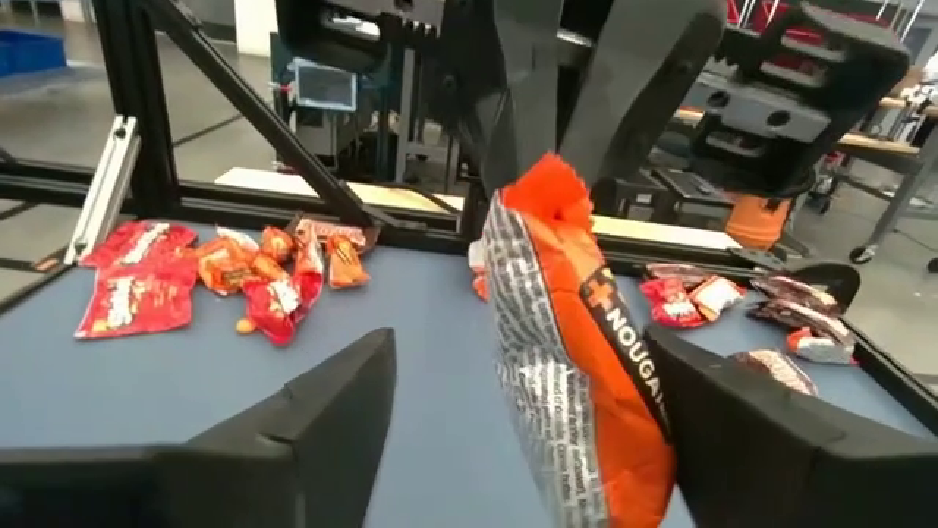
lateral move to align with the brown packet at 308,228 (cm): 18.1 to the left
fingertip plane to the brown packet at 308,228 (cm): 37.5
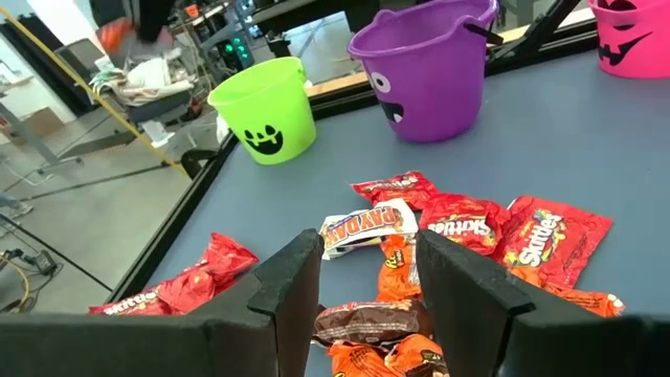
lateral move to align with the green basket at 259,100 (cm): 11.3 to the left
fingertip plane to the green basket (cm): 35.9
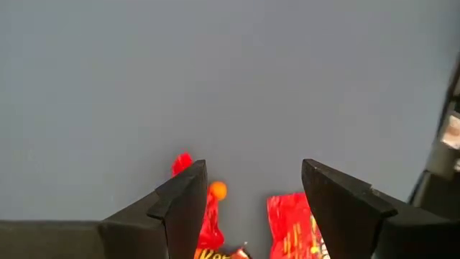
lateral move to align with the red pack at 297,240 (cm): 4.4 to the right
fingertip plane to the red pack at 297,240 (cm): 5.3
